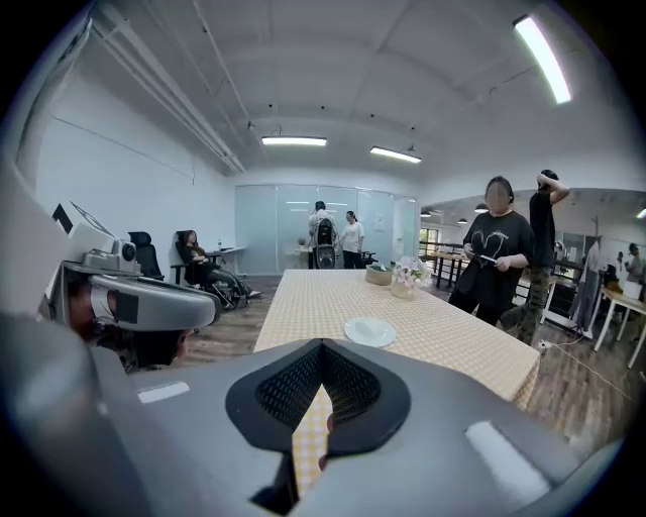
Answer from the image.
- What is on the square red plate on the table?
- The plate on the table is round and pale blue, not square and red, and it looks empty.
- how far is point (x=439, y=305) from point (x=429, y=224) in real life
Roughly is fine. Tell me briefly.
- The real-world distance between point (x=429, y=224) and point (x=439, y=305) is approximately 6.2 metres.
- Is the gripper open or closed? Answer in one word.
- Closed
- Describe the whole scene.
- This is a large white room with a wood-look floor and bright ceiling lights, seen through a wide-angle lens above a gripper. A table with a checkered cloth stands in front, holding a dish, some flowers and a bowl. Several people are standing or sitting around the room, with glass panels at the back and more tables on the right.
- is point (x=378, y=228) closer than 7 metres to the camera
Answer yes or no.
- yes
